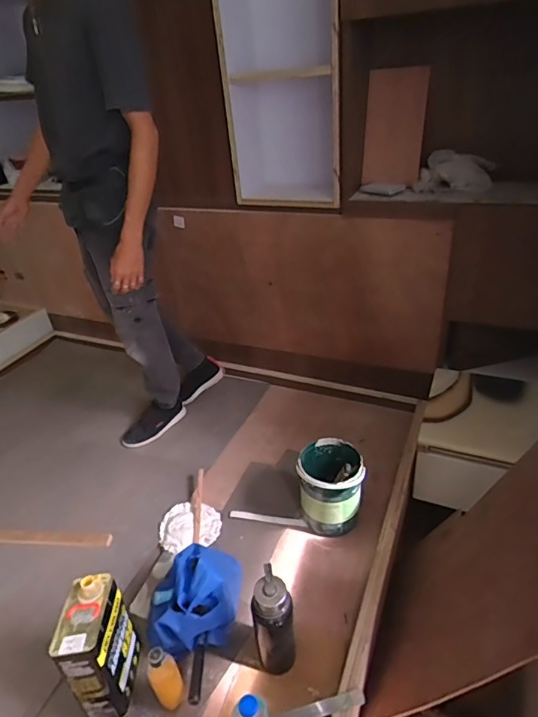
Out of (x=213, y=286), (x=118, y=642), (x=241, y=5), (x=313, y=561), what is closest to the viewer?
(x=118, y=642)

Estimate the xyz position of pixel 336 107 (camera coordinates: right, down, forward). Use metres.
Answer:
(0.186, -0.697, 1.272)

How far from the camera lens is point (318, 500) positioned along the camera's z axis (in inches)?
48.84

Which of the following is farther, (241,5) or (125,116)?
(241,5)

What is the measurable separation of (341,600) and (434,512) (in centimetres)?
41.4

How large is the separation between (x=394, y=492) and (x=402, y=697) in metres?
0.502

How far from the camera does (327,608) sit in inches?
42.93

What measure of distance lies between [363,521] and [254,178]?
48.78 inches

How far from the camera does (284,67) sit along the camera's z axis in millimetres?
1386

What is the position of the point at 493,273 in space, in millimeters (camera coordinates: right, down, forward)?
(596, -225, 1219)

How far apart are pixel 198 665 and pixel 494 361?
4.044ft

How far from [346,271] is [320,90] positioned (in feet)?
1.756

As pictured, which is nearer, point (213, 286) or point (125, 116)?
point (125, 116)

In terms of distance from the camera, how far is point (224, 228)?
1.626 meters

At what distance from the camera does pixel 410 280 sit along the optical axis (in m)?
1.401

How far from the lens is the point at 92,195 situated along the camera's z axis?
3.843ft

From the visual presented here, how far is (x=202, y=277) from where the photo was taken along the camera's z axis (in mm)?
1882

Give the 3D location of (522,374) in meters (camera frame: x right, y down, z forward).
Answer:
(0.789, 0.050, 1.428)

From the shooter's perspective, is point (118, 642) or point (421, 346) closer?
point (118, 642)

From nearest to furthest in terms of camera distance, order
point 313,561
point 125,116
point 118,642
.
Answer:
point 118,642, point 125,116, point 313,561

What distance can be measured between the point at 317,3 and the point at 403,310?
87.6cm

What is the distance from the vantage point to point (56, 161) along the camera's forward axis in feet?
3.891

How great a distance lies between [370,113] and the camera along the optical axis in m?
1.486
